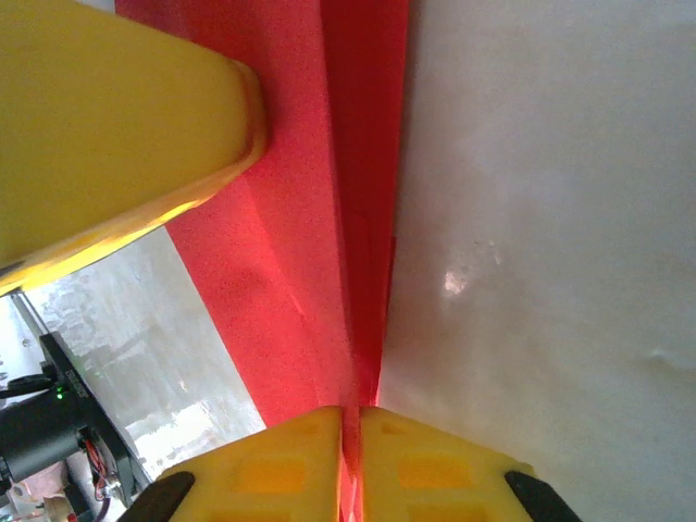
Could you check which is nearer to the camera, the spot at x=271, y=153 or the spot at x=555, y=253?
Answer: The spot at x=555, y=253
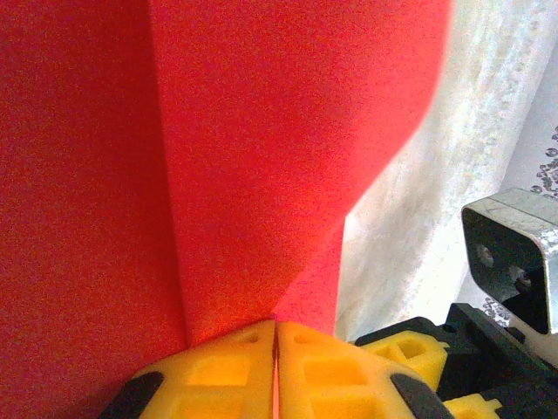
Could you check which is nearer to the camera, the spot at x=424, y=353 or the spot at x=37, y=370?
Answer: The spot at x=37, y=370
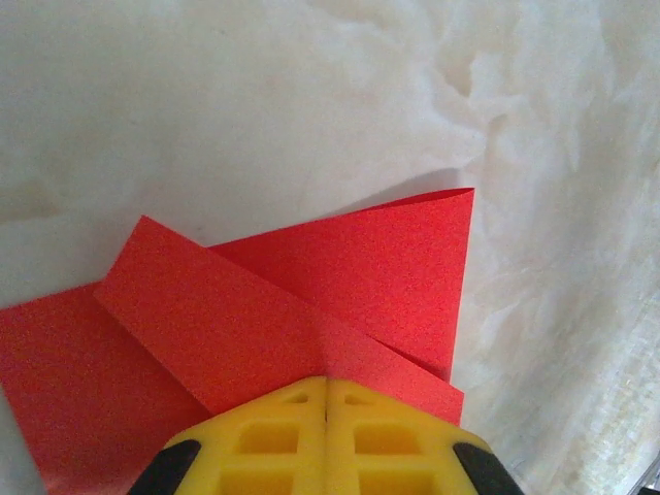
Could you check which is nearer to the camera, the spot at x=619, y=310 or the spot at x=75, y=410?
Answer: The spot at x=75, y=410
